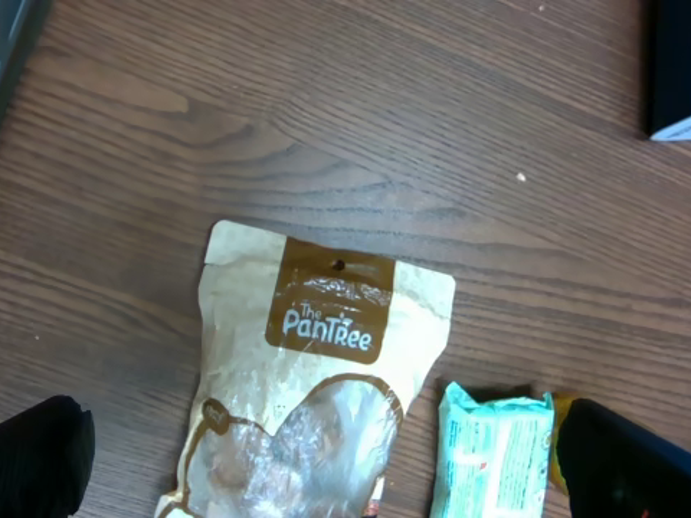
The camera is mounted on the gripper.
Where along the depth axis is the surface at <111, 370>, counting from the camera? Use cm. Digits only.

27.5

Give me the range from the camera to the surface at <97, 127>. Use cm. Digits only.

26.5

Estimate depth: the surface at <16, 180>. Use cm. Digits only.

25.8

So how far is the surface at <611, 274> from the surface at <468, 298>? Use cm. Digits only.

10.6

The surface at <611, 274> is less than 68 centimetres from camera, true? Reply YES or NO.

YES.

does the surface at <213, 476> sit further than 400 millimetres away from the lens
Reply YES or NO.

NO.

